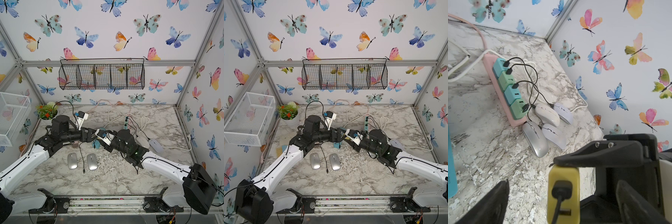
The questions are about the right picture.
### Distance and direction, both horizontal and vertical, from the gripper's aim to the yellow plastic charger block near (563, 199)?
right: 0.2 cm, down: 0.5 cm

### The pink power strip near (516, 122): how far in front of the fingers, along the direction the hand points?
24.6 cm

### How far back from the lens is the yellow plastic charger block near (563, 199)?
9.1 cm

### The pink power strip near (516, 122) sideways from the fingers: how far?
left: 12.5 cm

